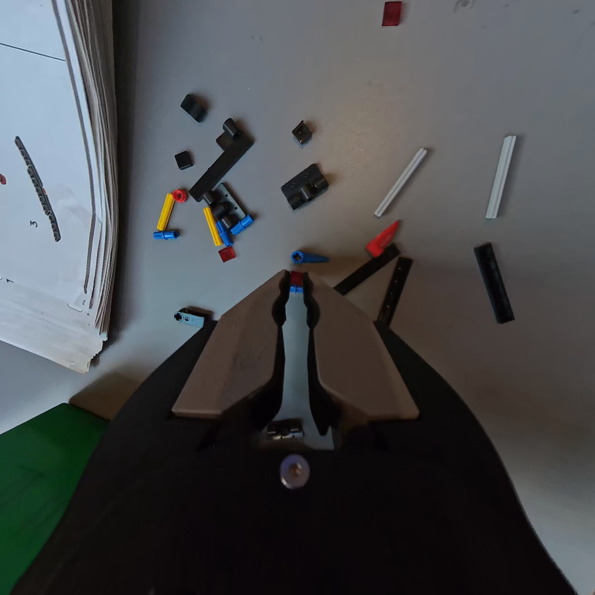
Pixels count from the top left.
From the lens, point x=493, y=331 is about 15.1 centimetres away.
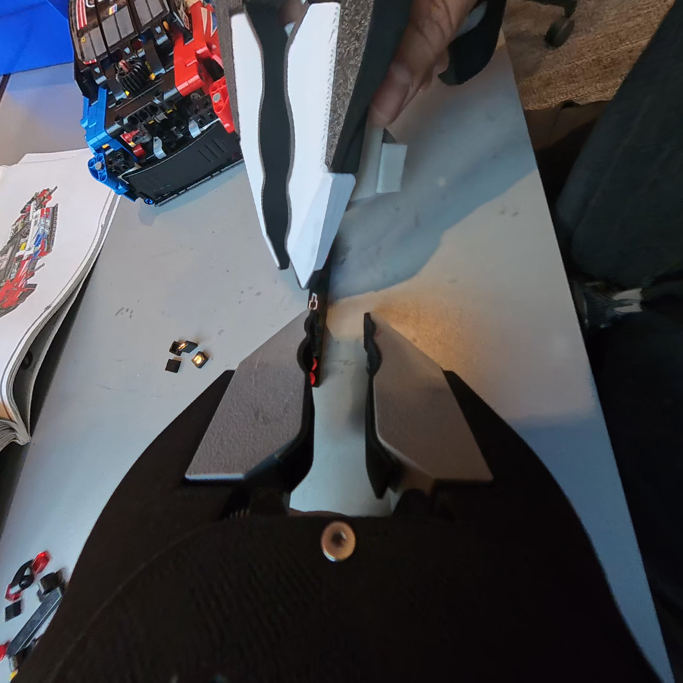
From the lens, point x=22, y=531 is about 19.0 centimetres away.
